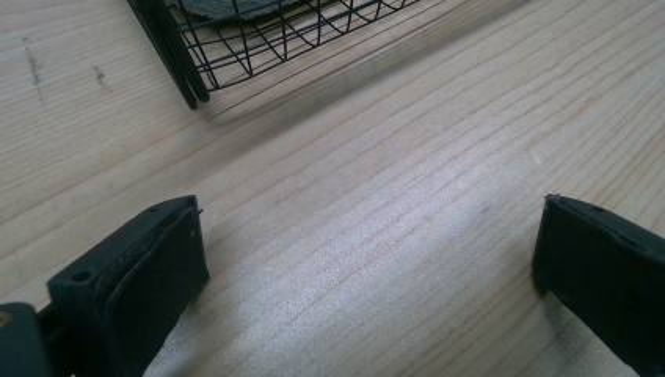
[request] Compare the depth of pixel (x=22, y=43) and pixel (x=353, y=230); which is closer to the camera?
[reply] Pixel (x=353, y=230).
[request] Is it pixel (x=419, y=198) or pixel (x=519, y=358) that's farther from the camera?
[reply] Pixel (x=419, y=198).
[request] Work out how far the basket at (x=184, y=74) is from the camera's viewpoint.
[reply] 10.3cm.
